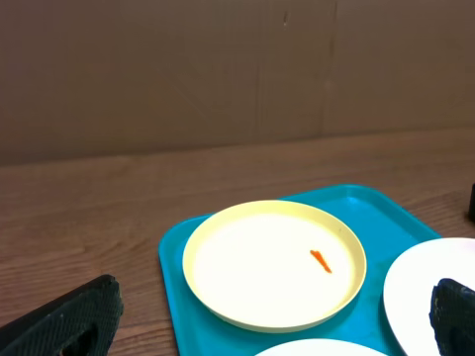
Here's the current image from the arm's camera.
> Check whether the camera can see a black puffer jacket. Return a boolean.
False
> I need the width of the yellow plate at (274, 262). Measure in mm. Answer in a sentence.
The breadth of the yellow plate at (274, 262) is about 181 mm.
